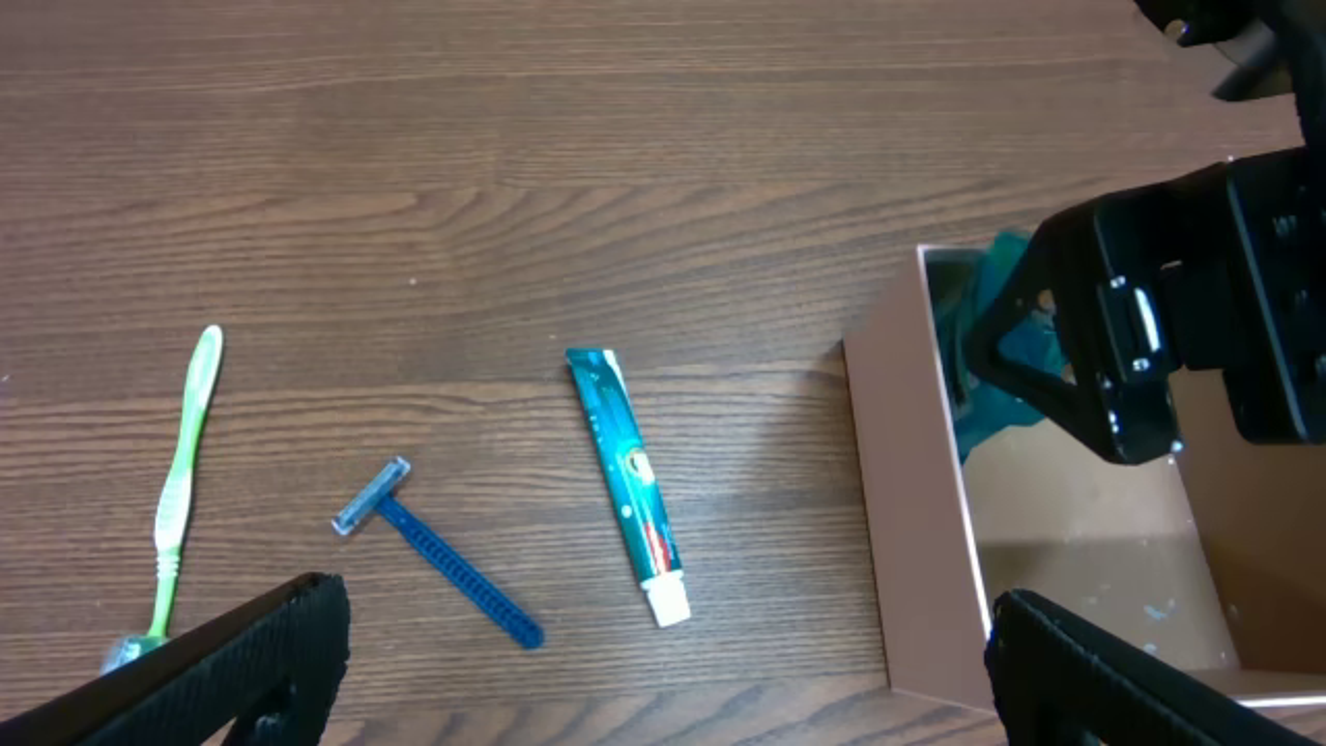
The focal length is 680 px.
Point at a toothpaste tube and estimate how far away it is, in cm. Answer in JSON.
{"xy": [632, 488], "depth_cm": 32.7}
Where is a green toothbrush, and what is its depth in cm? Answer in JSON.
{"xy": [177, 494], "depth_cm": 32.5}
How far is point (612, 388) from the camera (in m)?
0.350
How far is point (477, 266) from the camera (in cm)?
38.5
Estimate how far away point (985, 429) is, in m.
0.275
